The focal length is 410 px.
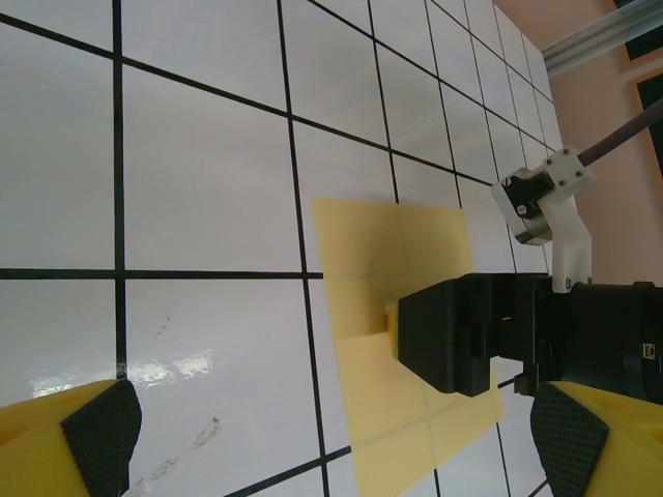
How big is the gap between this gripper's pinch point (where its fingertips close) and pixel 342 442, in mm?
155

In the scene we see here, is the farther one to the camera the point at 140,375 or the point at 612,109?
the point at 612,109

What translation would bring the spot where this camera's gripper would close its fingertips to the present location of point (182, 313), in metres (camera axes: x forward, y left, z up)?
(0.089, 0.067, 0.006)

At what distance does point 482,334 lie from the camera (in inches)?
8.18

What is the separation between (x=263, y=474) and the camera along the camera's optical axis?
19.3 cm

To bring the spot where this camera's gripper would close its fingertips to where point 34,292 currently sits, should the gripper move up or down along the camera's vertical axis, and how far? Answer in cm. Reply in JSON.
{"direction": "up", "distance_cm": 1.9}

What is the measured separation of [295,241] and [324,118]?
9.5 cm

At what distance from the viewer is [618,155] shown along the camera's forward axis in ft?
2.204

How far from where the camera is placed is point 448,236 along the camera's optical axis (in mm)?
357

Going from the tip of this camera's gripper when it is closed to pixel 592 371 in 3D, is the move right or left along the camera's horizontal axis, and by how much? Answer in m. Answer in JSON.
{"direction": "right", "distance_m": 0.123}

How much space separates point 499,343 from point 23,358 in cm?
20.6

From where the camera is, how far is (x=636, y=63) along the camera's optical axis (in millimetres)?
675

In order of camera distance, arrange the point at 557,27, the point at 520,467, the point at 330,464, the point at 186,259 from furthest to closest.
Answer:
the point at 557,27 > the point at 520,467 > the point at 330,464 > the point at 186,259

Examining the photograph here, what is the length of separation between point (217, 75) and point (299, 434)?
19.7 cm

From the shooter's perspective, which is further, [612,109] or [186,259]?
[612,109]

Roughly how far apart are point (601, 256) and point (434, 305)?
610mm

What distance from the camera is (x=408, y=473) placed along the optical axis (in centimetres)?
26.2

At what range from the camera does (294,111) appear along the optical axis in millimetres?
258

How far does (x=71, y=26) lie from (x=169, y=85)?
44 mm

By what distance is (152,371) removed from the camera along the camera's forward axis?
16.9cm

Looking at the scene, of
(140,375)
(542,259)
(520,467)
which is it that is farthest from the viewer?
(542,259)

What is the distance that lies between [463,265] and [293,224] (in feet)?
0.628

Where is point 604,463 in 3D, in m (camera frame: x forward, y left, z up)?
(0.070, -0.047, -0.036)

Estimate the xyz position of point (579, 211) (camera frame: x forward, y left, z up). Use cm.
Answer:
(70.5, -43.4, 6.8)

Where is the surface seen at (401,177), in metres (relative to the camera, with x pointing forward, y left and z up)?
(0.325, -0.057, 0.058)

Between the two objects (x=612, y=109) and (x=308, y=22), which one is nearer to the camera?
(x=308, y=22)

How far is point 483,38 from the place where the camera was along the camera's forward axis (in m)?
0.524
